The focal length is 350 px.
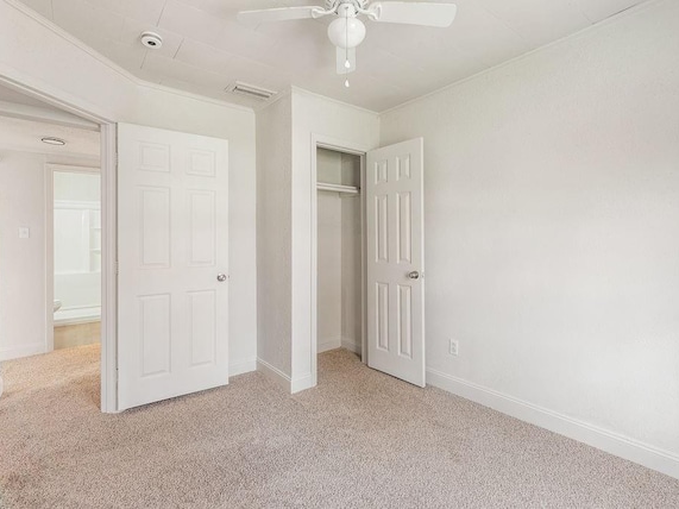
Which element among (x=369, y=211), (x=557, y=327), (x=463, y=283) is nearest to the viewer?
(x=557, y=327)

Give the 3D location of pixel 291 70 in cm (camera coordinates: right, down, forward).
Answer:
(-34, -132, 251)

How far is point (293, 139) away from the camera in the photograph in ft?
9.20

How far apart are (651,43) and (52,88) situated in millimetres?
3245

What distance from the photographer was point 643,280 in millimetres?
1868

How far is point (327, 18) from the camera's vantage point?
1894 mm

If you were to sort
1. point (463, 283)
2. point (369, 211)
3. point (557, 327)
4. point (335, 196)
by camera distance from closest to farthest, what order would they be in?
point (557, 327) < point (463, 283) < point (369, 211) < point (335, 196)

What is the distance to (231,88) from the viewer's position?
2.78 metres

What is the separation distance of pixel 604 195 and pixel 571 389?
3.87 feet

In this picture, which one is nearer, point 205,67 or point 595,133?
point 595,133

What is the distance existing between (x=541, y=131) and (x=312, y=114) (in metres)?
1.71

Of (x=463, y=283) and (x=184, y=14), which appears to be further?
(x=463, y=283)

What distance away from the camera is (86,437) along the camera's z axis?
2.15 m

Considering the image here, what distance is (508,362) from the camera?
2.44 metres

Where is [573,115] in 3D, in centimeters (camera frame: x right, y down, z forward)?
(141, -83, 210)

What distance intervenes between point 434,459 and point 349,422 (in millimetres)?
608

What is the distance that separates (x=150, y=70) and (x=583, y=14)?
274 cm

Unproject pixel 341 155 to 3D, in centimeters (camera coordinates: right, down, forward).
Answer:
(2, -109, 382)

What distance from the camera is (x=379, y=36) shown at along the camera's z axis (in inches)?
81.3

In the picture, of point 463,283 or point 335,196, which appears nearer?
point 463,283

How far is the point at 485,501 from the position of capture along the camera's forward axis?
163cm

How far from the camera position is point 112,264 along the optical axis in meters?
2.47

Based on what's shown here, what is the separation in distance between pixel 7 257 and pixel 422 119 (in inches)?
172
